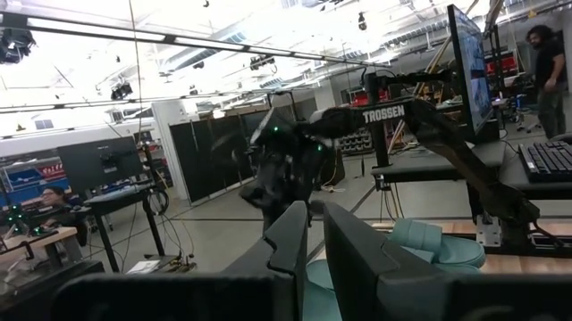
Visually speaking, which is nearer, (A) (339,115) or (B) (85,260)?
(A) (339,115)

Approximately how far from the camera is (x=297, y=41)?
484.9 centimetres

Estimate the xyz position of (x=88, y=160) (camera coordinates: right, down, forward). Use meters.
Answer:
(-1.859, -0.032, 2.672)

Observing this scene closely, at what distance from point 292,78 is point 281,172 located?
4934mm

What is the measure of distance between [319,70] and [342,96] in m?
0.61

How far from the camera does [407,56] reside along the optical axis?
471.4 cm

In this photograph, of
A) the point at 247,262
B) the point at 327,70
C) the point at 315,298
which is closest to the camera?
the point at 247,262

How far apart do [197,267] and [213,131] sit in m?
3.15

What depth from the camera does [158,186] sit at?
3.02 m

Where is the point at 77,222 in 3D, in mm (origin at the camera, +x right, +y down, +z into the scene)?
(-1972, 552, 2675)

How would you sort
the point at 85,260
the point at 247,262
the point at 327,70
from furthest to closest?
the point at 327,70 > the point at 85,260 > the point at 247,262

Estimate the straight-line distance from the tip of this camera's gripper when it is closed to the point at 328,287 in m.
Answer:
0.43

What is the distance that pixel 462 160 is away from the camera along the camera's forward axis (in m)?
0.59

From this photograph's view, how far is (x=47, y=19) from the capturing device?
2119 millimetres

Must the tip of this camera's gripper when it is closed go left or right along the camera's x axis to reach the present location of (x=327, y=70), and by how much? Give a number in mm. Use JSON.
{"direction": "right", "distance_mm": 669}

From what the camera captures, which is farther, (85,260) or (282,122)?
(85,260)

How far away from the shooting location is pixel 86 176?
2.64 metres

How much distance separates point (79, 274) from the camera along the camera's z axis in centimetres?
210.0

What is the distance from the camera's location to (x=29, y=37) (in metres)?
3.29

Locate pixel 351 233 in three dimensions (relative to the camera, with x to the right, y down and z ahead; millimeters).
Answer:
(17, 19, 78)

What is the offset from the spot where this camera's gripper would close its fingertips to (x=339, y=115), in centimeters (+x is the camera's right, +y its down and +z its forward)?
(7.6, -10.1, 38.2)

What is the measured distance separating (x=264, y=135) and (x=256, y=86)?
16.401 ft

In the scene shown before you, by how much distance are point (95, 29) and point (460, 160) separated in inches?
113.73

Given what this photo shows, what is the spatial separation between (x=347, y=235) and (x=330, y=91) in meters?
5.26

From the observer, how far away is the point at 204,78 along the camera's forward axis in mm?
5246

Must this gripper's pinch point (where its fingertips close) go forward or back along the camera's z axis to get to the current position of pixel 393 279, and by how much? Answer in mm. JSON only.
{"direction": "back", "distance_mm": 56}

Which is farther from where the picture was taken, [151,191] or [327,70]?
[327,70]
